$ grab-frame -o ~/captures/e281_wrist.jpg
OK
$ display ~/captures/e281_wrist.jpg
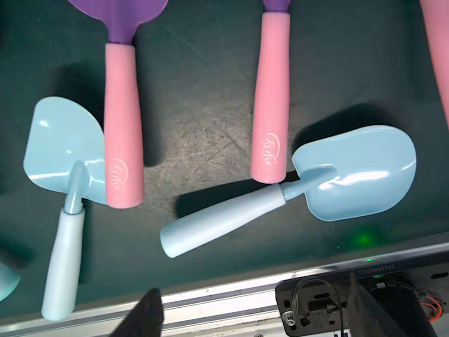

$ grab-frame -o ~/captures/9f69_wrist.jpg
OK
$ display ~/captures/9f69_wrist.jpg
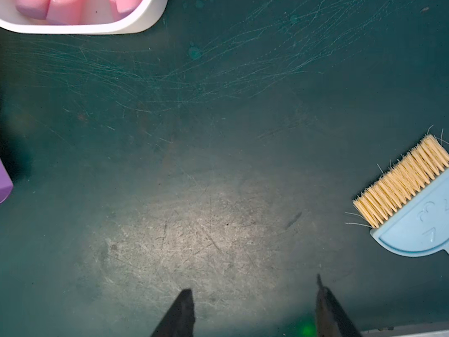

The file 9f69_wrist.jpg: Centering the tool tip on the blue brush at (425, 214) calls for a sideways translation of 19.4 cm right.
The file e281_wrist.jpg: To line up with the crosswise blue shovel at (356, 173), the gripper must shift right.
